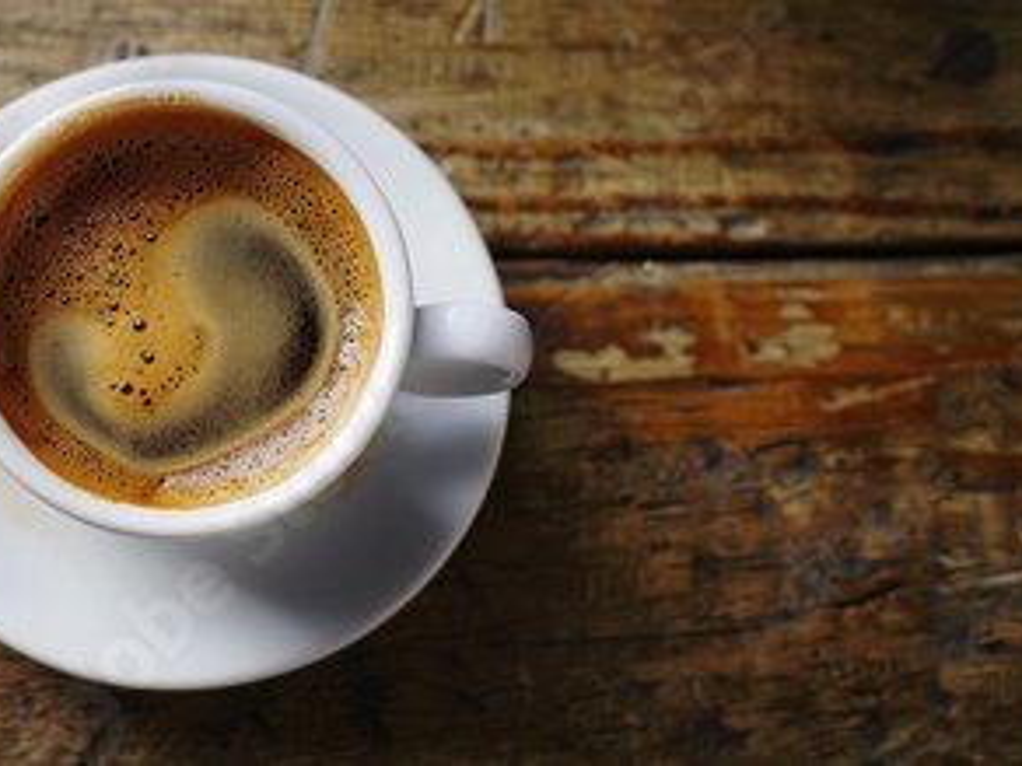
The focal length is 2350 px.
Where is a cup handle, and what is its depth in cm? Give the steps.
Position in the image: (467, 351)
Edges: (411, 355), (530, 344)
Size in the image = √((530 - 411)² + (355 - 344)²) = 120 px
Actual size ≈ 2.3 cm
Distance from the camera = focal length × actual size / size in the image = 2350 × 2.3 / 120 = 45.0 cm
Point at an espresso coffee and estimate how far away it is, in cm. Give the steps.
Position in the image: (173, 306)
Edges: (26, 159), (320, 445)
Size in the image = √((320 - 26)² + (445 - 159)²) = 410 px
Actual size ≈ 8.4 cm
Distance from the camera = focal length × actual size / size in the image = 2350 × 8.4 / 410 = 48.1 cm
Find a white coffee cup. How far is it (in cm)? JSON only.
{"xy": [397, 355], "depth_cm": 45.2}
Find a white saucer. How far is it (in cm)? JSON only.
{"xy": [166, 582], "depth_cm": 48.9}
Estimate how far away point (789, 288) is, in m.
0.551
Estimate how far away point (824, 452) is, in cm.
54.7
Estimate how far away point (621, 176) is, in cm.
55.3
